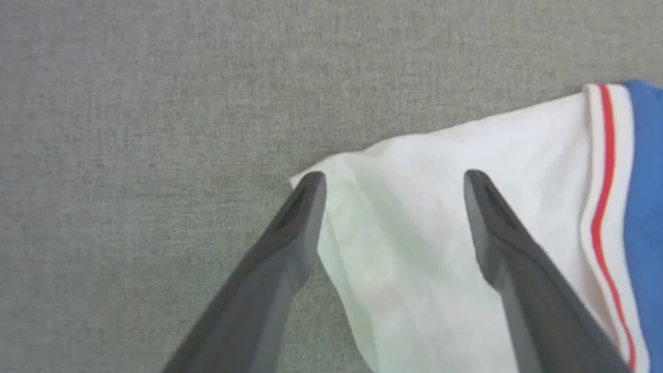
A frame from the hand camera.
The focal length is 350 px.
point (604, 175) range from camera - 130 millimetres
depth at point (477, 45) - 137 millimetres
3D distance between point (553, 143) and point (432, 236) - 64 millimetres
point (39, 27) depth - 145 millimetres
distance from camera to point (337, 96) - 139 millimetres
